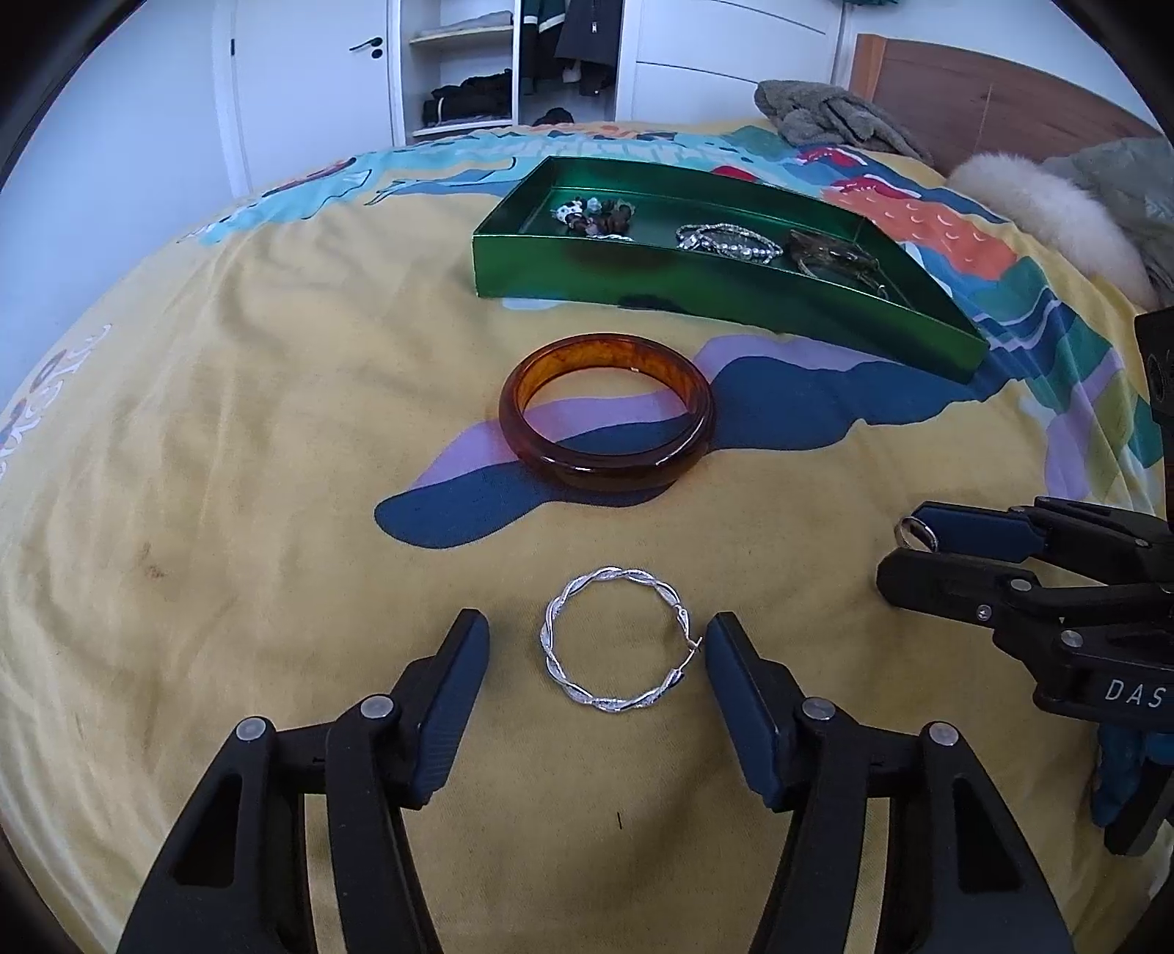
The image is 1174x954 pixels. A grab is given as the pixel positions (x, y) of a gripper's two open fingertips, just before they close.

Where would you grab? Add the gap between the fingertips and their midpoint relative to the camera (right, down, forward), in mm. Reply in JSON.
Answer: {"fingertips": [[484, 396], [731, 418]], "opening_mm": 90, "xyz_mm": [4, -34, 158]}

